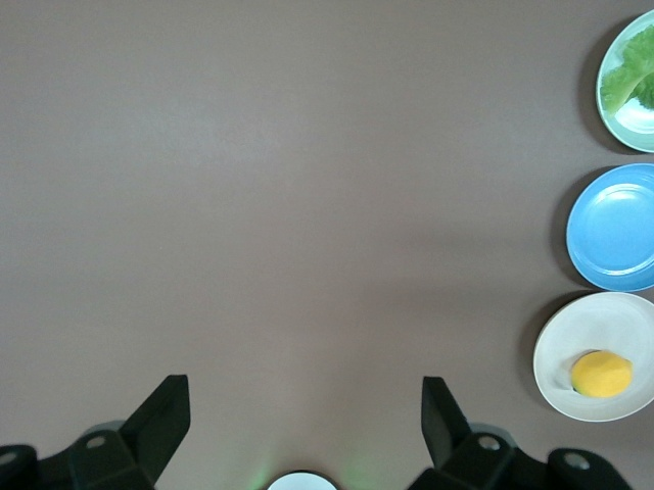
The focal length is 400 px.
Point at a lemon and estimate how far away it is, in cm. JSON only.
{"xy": [600, 375], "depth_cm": 62.1}
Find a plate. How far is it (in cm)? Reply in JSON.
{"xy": [614, 322], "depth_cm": 64.4}
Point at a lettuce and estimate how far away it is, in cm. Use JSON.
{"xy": [629, 81], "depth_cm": 56.4}
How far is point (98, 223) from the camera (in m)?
0.637
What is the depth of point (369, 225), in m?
0.629
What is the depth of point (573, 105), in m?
0.590
